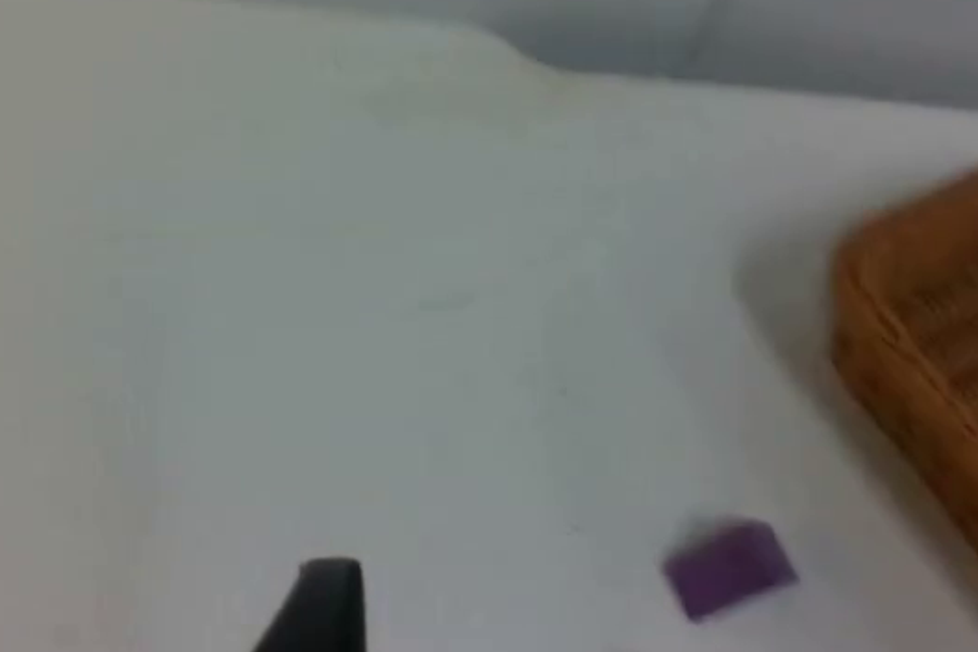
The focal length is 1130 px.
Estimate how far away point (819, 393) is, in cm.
55.7
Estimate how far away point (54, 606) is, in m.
0.425
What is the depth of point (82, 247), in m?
0.512
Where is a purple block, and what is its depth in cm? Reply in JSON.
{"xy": [741, 562], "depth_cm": 48.1}
